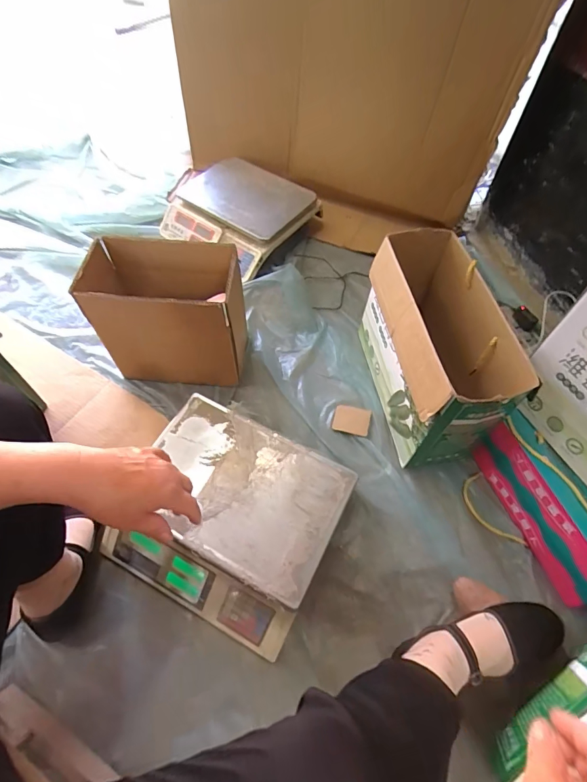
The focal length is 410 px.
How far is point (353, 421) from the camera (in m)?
0.834
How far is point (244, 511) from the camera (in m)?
0.630
